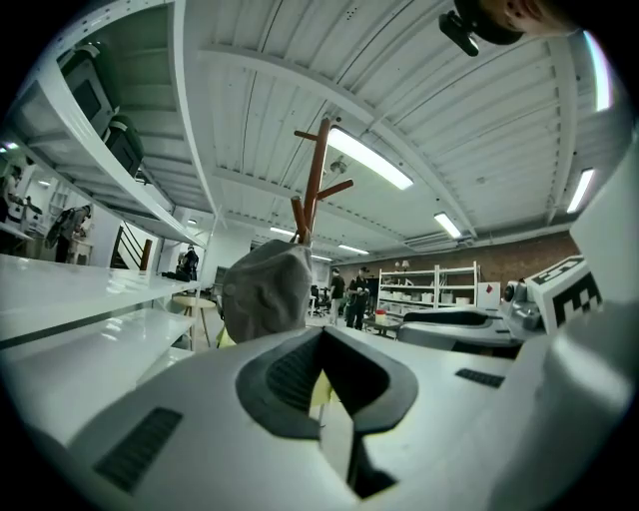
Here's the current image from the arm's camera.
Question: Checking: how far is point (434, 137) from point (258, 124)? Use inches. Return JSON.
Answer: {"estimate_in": 77.4}

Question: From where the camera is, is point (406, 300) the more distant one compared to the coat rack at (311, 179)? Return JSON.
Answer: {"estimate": true}

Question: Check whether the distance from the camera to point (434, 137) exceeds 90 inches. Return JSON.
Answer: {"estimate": false}

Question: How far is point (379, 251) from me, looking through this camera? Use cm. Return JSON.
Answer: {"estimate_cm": 470.7}

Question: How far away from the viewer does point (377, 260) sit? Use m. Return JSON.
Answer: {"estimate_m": 4.782}

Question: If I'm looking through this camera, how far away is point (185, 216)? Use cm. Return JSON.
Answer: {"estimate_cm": 144.3}

